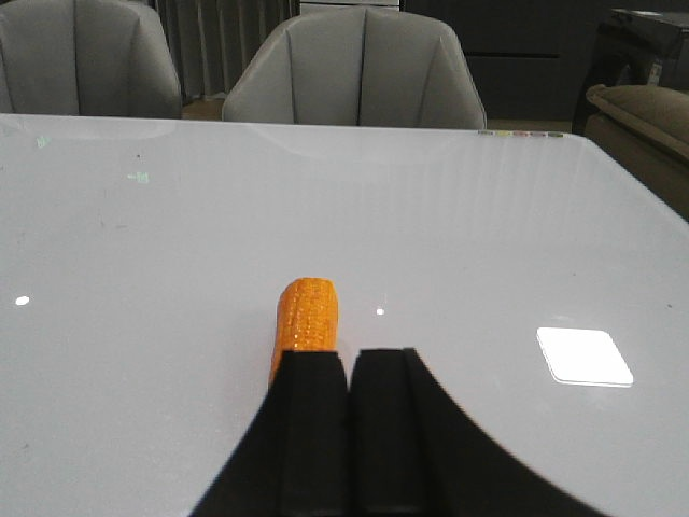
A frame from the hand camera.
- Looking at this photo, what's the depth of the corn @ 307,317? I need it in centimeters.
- Its depth is about 34.7 centimeters.
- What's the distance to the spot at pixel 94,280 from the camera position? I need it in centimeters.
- It's about 45.9 centimeters away.
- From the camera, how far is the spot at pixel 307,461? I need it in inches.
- The camera is 3.2 inches from the spot at pixel 307,461.
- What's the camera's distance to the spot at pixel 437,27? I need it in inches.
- Roughly 40.0 inches.
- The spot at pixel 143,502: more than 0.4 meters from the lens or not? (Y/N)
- N
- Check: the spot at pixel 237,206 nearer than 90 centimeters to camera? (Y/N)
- Y
